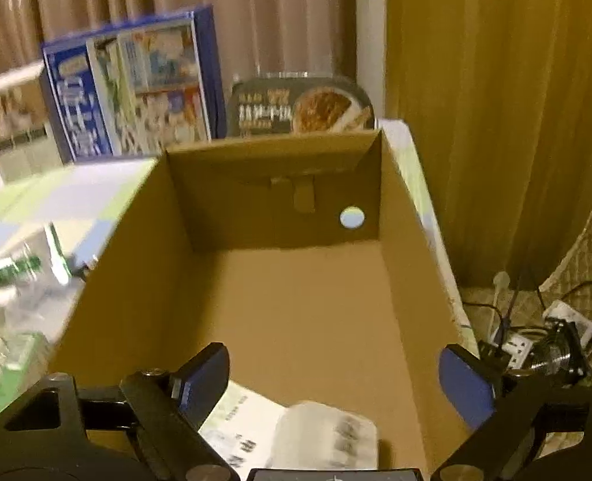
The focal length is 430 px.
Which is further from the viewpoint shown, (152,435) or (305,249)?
(305,249)

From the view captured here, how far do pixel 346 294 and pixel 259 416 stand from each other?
0.527 ft

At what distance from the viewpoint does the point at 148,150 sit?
2.193ft

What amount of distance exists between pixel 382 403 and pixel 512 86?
0.606 m

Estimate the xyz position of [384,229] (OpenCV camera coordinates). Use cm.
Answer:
(8.5, -1.1, 41.5)

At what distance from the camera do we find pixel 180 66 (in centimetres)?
57.8

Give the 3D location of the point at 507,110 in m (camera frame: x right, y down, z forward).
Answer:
(0.370, -0.234, 0.677)

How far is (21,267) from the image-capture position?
1.386 feet

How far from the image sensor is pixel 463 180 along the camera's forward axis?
0.773 meters

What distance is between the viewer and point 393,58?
0.649 m

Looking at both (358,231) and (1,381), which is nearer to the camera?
(1,381)

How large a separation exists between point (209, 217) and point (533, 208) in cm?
68.0

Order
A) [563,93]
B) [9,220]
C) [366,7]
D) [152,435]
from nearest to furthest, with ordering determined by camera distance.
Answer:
[152,435], [9,220], [563,93], [366,7]

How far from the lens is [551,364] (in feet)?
1.942

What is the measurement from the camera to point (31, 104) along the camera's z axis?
608 mm

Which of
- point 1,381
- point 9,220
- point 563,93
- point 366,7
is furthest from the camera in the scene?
point 366,7

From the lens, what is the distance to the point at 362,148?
390 mm

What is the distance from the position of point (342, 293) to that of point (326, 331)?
48 millimetres

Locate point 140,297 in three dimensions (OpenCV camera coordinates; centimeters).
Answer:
(-12.3, 4.4, 32.4)

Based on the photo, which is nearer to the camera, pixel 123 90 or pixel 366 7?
pixel 123 90

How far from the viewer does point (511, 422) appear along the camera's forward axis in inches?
2.69

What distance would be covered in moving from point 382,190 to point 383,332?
0.136 meters

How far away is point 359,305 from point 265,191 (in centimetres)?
14.2
